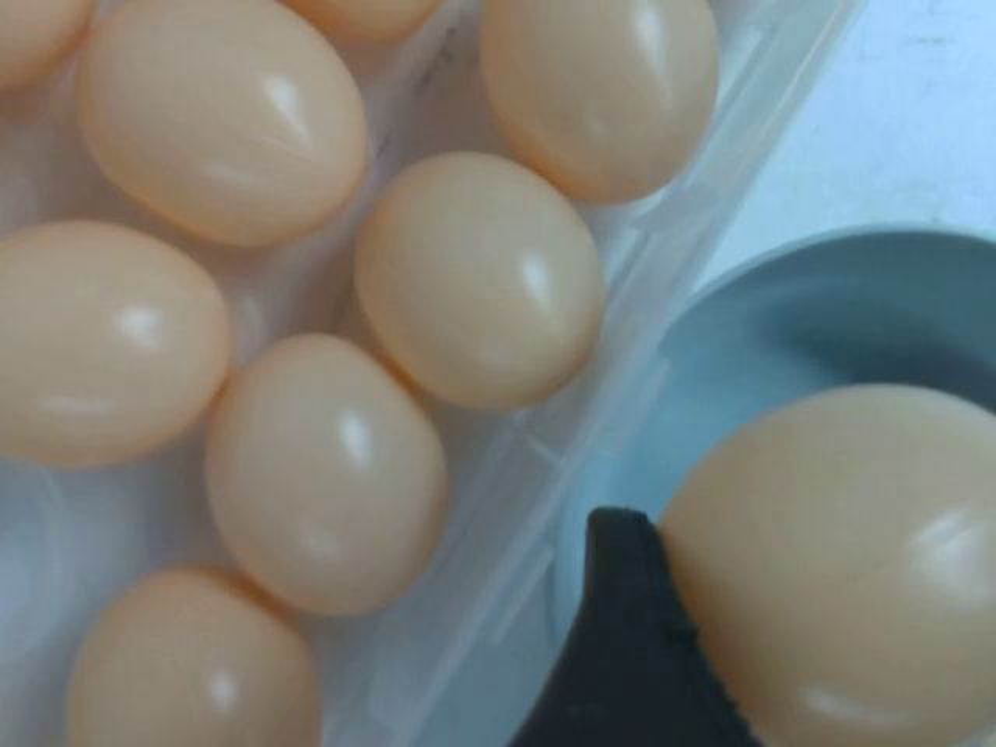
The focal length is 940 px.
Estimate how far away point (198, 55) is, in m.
0.17
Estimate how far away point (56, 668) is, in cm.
20.4
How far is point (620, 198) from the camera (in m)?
0.19
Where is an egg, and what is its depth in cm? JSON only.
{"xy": [603, 86], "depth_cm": 17.1}
